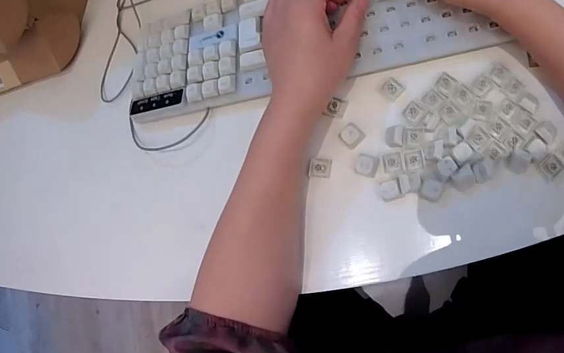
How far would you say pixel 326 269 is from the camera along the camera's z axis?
0.334 metres

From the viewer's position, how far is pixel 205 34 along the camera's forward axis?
399mm

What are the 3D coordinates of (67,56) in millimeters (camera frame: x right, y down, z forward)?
(-310, -154, 502)

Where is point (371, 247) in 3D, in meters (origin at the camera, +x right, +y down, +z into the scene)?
(0.071, 0.059, 0.322)

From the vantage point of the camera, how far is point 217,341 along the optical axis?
27.9cm

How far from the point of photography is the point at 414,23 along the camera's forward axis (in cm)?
31.5

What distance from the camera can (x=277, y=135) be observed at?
30.9 centimetres

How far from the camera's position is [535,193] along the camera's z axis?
0.272 m

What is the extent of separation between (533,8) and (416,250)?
8.05 inches

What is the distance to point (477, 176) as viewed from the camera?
0.286m

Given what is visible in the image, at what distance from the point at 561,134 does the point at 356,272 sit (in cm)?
20.0

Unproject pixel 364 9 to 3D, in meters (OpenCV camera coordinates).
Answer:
(0.071, -0.144, 0.325)

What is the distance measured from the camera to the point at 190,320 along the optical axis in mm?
308

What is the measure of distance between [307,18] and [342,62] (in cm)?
4.6

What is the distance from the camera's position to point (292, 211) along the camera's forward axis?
0.321 meters
